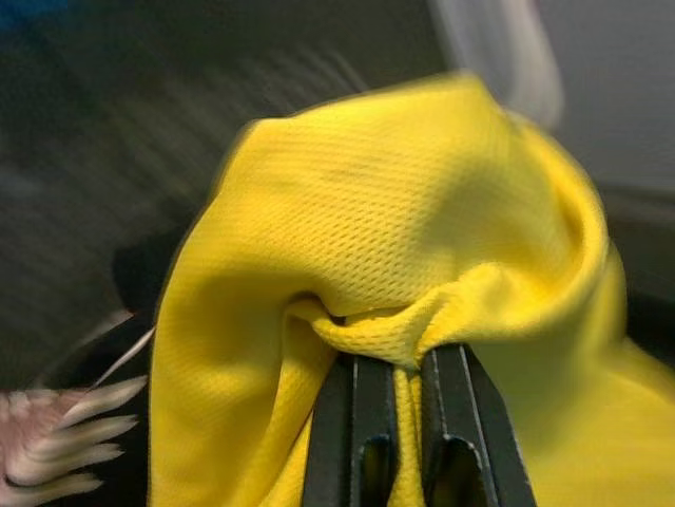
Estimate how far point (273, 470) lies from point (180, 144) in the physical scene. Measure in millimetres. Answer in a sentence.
The distance separating point (180, 144) and point (273, 470) is roughly 254 millimetres.

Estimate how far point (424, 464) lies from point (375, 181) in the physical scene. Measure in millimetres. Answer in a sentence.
The distance separating point (375, 181) and point (424, 464) is roughly 49 millimetres.

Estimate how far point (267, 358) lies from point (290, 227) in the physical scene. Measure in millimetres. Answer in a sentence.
The distance separating point (290, 227) and point (267, 358) is roughly 34 millimetres.

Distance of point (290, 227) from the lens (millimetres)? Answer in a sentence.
The camera is separated from point (290, 227) by 78 millimetres.

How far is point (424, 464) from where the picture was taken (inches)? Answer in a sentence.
From where the picture was taken, point (424, 464) is about 2.8 inches away.

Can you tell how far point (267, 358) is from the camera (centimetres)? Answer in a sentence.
Measured from the camera, point (267, 358) is 9.6 centimetres away.

